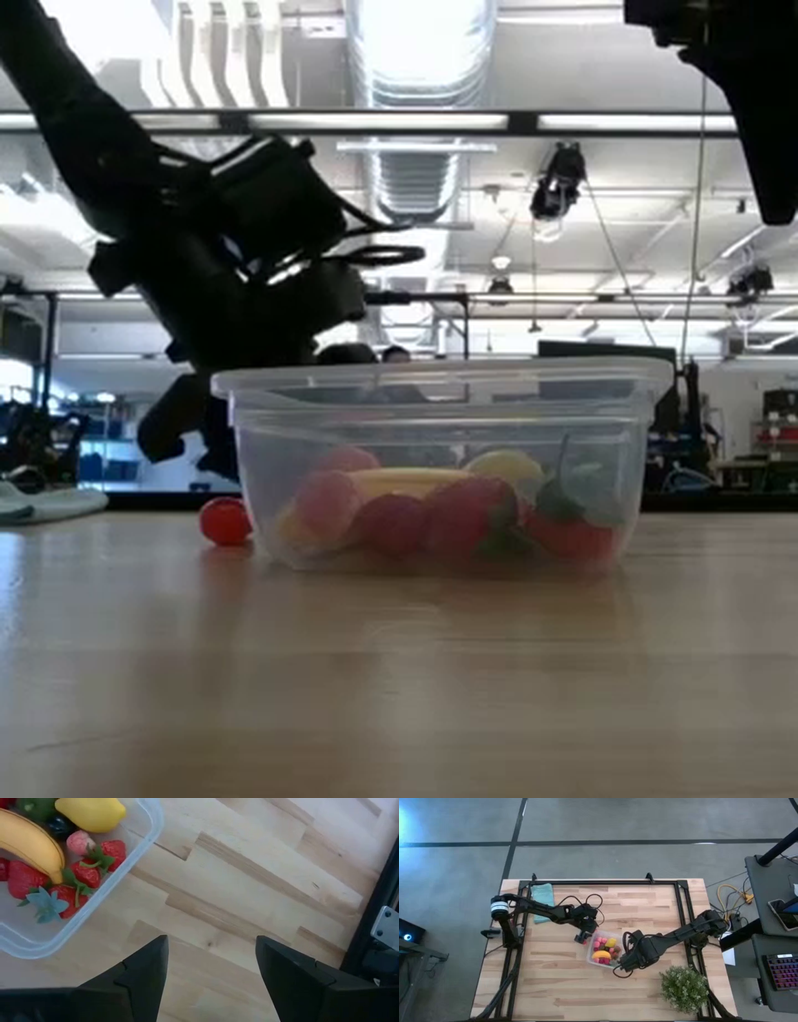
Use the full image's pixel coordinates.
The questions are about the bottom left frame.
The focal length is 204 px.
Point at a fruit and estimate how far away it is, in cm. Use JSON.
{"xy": [37, 854], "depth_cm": 18.3}
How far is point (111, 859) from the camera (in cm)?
19.5
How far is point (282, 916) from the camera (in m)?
0.282
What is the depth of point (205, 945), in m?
0.259
